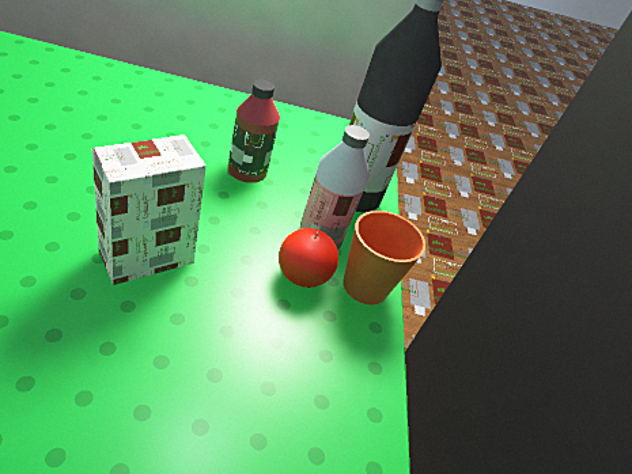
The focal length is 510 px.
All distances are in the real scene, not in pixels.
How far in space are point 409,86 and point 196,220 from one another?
1.029 ft

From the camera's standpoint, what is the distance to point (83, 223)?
24.72 inches

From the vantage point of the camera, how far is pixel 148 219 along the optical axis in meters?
0.53

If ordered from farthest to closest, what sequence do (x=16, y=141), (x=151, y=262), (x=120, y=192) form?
(x=16, y=141) > (x=151, y=262) > (x=120, y=192)

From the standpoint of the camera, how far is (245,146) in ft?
2.38

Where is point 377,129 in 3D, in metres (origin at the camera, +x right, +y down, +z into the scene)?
(0.081, -0.145, 0.689)

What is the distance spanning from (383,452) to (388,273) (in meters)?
0.19

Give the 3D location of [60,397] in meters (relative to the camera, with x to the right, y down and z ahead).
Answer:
(-0.245, 0.154, 0.466)

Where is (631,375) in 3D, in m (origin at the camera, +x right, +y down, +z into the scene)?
(0.377, 0.166, 0.647)

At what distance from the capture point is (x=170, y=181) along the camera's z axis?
1.679ft

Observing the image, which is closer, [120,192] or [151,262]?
[120,192]

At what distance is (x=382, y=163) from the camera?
2.380 feet

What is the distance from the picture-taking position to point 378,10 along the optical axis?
3.388 ft

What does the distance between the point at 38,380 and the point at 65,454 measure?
8.1cm

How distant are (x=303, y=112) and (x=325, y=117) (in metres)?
0.04

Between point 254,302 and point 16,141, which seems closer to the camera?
point 254,302

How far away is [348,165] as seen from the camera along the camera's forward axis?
0.61m

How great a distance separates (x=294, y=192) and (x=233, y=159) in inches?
4.18

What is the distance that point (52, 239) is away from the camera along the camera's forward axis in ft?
1.96

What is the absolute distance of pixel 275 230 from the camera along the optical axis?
709 millimetres

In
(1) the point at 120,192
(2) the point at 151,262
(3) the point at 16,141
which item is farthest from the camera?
(3) the point at 16,141

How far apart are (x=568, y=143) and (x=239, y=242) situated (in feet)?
2.00
